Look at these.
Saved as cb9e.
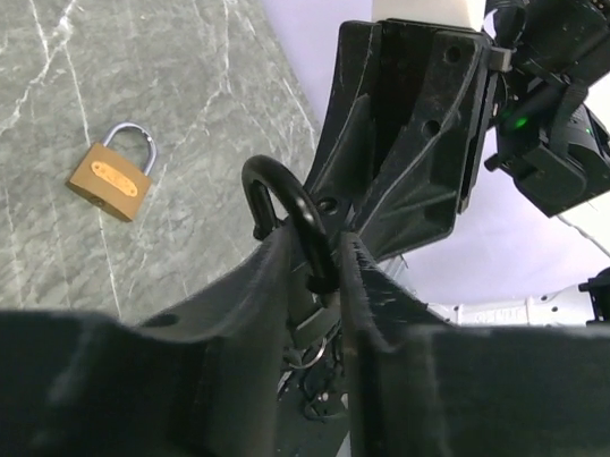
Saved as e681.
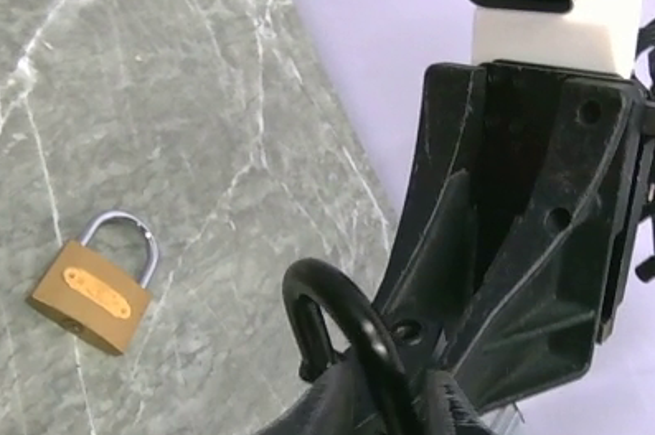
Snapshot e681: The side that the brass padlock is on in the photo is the left.
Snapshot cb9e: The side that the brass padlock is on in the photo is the left.
